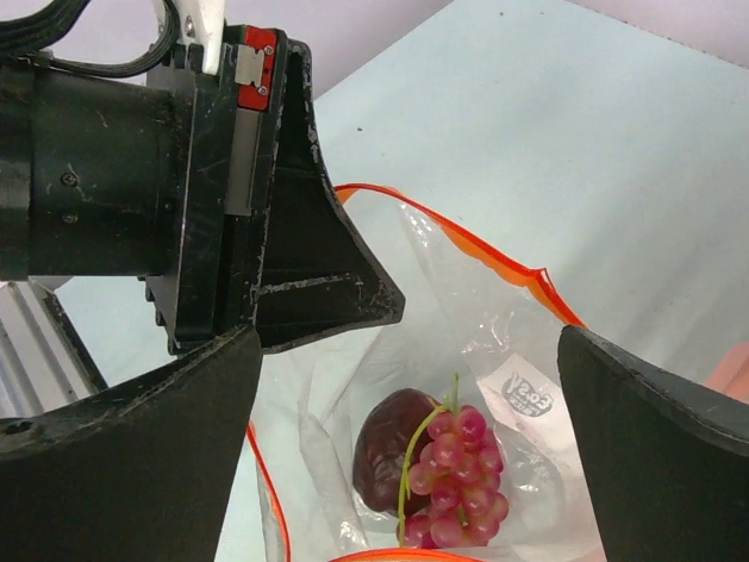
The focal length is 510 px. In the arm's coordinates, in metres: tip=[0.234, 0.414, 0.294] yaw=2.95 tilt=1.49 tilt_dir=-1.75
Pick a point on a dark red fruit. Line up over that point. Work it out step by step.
Dark red fruit: at (397, 416)
Going straight down, the gripper lands at: (474, 486)
Error right in the image ≈ -0.051 m
Error up in the image ≈ 0.051 m
Image right, in the arm's axes = (cos(yaw), sin(yaw)) = (cos(2.95), sin(2.95)) = (-0.982, 0.190)
Image up, in the arm's axes = (-sin(yaw), cos(yaw)) = (-0.190, -0.982)
Move = error right × image right + error up × image up = -0.051 × (-0.982, 0.190) + 0.051 × (-0.190, -0.982) = (0.040, -0.060) m
New position = tip + move = (0.234, 0.414) + (0.040, -0.060) = (0.274, 0.354) m
Distance to move = √(0.040² + (-0.060)²) = 0.072 m
Lined up before moving (within 0.02 m)? 0.072 ≥ 0.02, so no
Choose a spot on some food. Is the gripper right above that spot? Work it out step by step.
Food: at (425, 437)
Going straight down, the gripper lands at: (474, 486)
Error right in the image ≈ -0.030 m
Error up in the image ≈ 0.032 m
Image right, in the arm's axes = (cos(yaw), sin(yaw)) = (cos(2.95), sin(2.95)) = (-0.982, 0.190)
Image up, in the arm's axes = (-sin(yaw), cos(yaw)) = (-0.190, -0.982)
Move = error right × image right + error up × image up = -0.030 × (-0.982, 0.190) + 0.032 × (-0.190, -0.982) = (0.023, -0.037) m
New position = tip + move = (0.234, 0.414) + (0.023, -0.037) = (0.257, 0.377) m
Distance to move = √(0.023² + (-0.037)²) = 0.044 m
Lined up (within 0.02 m)? 0.044 ≥ 0.02, so no
